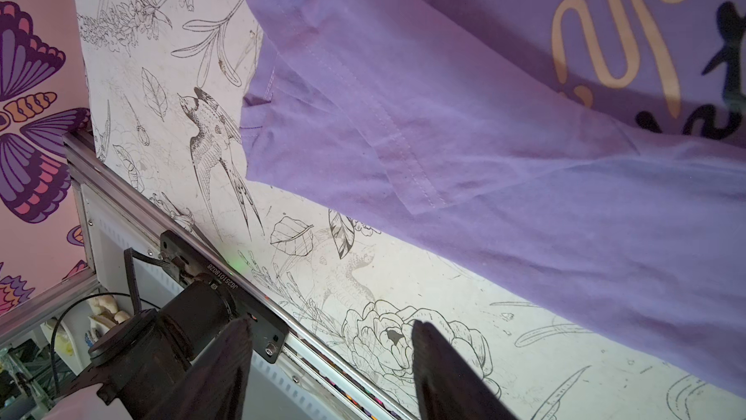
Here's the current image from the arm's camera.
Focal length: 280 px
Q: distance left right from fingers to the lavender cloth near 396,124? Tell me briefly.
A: Measured left/right from the fingertips, the lavender cloth near 396,124 sits 0.04 metres to the right.
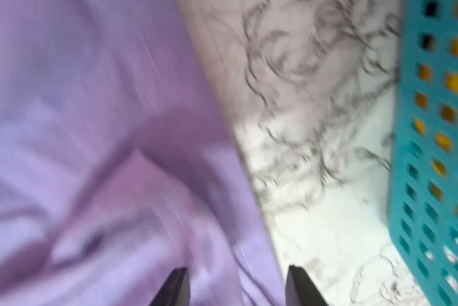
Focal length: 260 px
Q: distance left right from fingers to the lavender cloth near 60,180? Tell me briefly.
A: Measured left/right from the fingertips, the lavender cloth near 60,180 sits 0.07 metres to the left.
